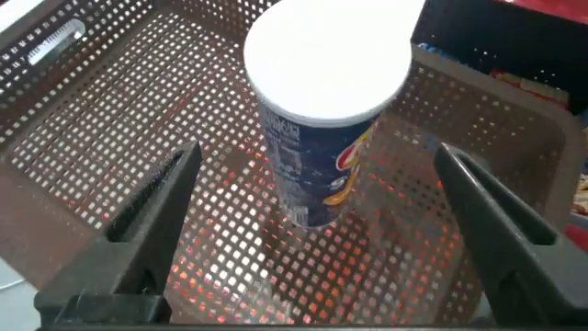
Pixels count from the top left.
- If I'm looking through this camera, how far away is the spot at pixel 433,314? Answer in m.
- 0.278 m
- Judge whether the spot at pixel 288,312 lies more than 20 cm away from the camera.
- yes
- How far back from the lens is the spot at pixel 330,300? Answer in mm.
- 292 mm
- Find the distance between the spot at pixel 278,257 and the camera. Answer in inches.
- 12.1 in
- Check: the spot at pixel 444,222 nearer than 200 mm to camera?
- no
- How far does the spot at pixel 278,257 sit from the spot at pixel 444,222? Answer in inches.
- 6.9 in
